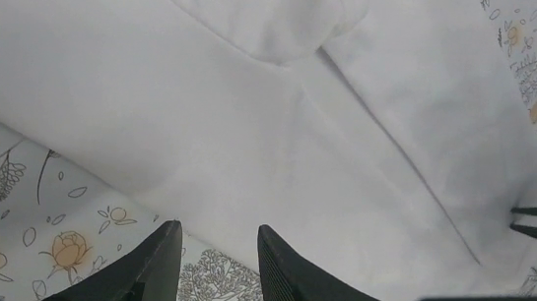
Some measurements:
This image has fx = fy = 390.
1. What's the left-right separation from the fingertips to the white fabric near (51, 35) in m?
Probably 0.070m to the left.
2. how much further does the gripper need to advance to be level with the white fabric near (51, 35)
(Unit: m)
0.069m along the approach axis.
